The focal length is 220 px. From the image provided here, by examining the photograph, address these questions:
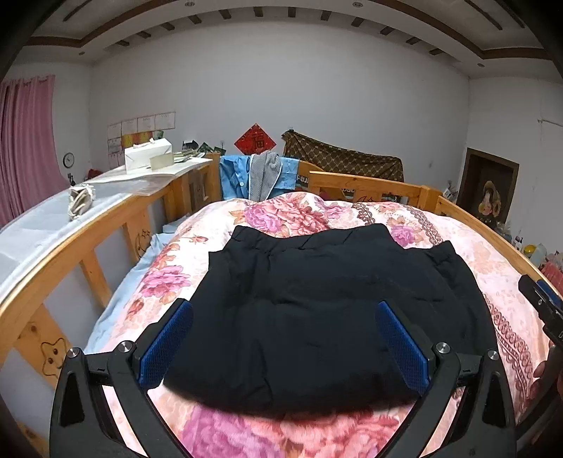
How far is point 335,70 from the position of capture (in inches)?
67.54

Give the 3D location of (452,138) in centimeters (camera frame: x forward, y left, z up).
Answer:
(200.1, -220.0, 131.2)

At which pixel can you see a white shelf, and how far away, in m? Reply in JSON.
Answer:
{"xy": [115, 183], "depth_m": 0.555}

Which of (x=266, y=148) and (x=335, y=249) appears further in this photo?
(x=266, y=148)

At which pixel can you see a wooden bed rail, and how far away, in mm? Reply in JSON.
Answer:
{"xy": [105, 226], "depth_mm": 385}

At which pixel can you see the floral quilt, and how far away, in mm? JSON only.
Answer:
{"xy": [289, 215], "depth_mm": 642}

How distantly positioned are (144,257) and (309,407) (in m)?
0.583

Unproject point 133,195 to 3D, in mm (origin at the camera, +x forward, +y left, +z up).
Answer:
(493, 426, 123)

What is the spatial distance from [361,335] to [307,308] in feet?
0.222

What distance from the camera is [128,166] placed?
736 mm

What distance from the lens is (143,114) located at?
1.798m

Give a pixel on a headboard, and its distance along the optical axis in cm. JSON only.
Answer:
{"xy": [366, 183], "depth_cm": 75.1}

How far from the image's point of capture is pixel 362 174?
218.5 centimetres

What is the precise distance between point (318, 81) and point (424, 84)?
4.372 ft

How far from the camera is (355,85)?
1789 mm

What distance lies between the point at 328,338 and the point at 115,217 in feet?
1.791

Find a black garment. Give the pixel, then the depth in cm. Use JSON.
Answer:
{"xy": [316, 299], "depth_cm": 23.9}

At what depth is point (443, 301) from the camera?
22.7 centimetres

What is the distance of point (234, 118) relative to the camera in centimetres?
195.2

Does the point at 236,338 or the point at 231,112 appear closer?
the point at 236,338

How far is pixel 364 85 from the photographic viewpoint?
5.859ft

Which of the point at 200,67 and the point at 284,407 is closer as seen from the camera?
the point at 284,407
